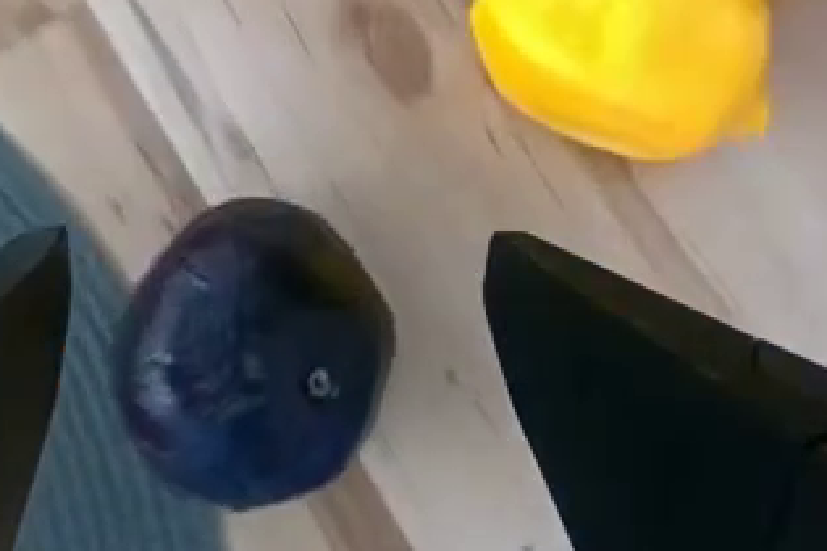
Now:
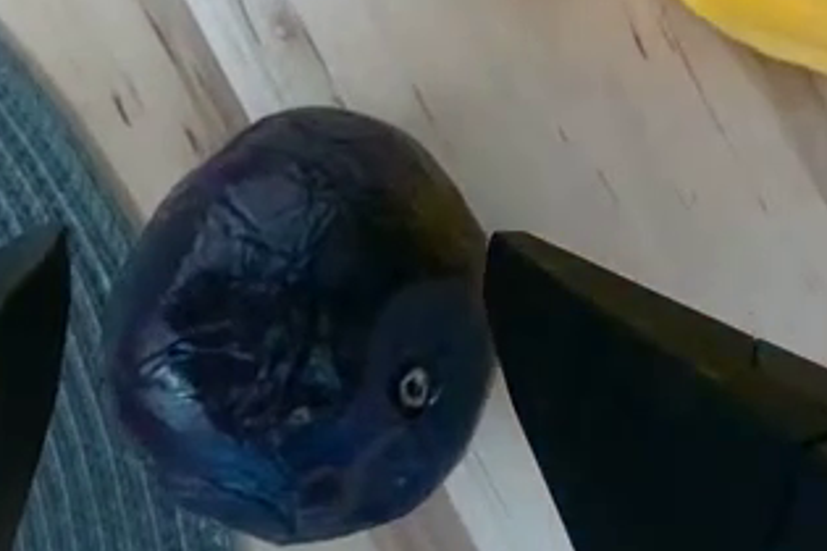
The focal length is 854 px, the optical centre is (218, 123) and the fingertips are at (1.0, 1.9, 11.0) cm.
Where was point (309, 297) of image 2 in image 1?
[240, 317]
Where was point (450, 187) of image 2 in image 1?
[344, 247]
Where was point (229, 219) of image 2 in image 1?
[189, 275]
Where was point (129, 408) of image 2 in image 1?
[126, 398]
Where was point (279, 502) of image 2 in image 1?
[229, 469]
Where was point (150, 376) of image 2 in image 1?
[139, 381]
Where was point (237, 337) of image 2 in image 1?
[196, 352]
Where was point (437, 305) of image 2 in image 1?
[331, 326]
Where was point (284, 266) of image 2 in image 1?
[223, 297]
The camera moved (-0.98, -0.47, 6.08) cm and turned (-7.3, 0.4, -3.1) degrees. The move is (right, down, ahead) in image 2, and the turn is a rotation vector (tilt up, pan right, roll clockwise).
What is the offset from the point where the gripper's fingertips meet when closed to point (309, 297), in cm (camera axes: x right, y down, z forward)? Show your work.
Same point in image 1: (240, 317)
Lens distortion: small
With the camera's turn undone = (240, 317) rotated by (7.3, -0.4, 3.1) degrees = (226, 206)
Parallax in y = 206 - 297 = -91 px
Pixels from centre = 206 - 123 = 83 px
Depth = (focal length × move down - pixels from centre × move ahead) / parallax = (854 × (-0.47) - 83 × 6.08) / (-91) = (-401.38 - 504.64) / (-91) = -906.02 / (-91) = 10.0 cm
Right of the camera = (x - centre x) × depth / focal length = (309 - 218) × 10.0 / 854 = 1.1 cm
Down from the camera = (y - centre y) × depth / focal length = (297 - 123) × 10.0 / 854 = 2.0 cm
Offset = (right, down, depth) - fingertips = (1.1, 2.0, 10.0) - (1.0, 1.9, 11.0) = (0.1, 0.1, -1.0) cm
If I closed now, would that point be between the fingertips? yes
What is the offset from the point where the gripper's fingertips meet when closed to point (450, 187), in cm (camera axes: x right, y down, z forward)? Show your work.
Same point in image 1: (344, 247)
Lens distortion: small
With the camera's turn undone = (344, 247) rotated by (7.3, -0.4, 3.1) degrees = (333, 144)
Parallax in x = 333 - 450 = -117 px
Pixels from centre = 333 - 218 = 115 px
Depth = (focal length × move right - pixels from centre × move ahead) / parallax = (854 × (-0.98) - 115 × 6.08) / (-117) = (-836.92 - 699.2) / (-117) = -1536.12 / (-117) = 13.1 cm
Right of the camera = (x - centre x) × depth / focal length = (450 - 218) × 13.1 / 854 = 3.6 cm
Down from the camera = (y - centre y) × depth / focal length = (187 - 123) × 13.1 / 854 = 1.0 cm
Offset = (right, down, depth) - fingertips = (3.6, 1.0, 13.1) - (1.0, 1.9, 11.0) = (2.6, -0.9, 2.1) cm
If I closed now, would that point be between the fingertips? no
